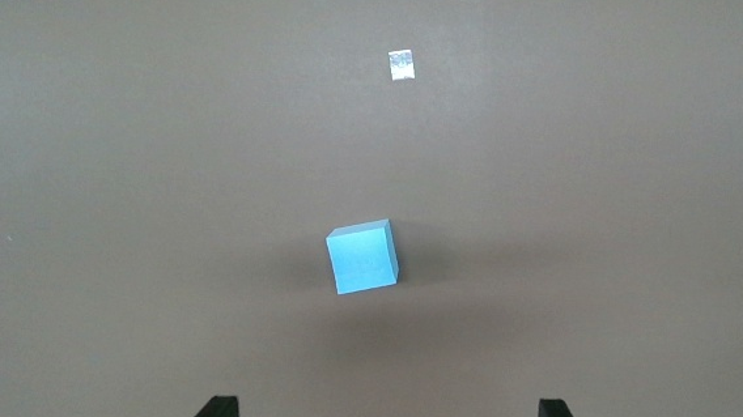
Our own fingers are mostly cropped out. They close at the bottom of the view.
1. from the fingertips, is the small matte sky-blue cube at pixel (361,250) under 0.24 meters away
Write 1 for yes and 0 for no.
0
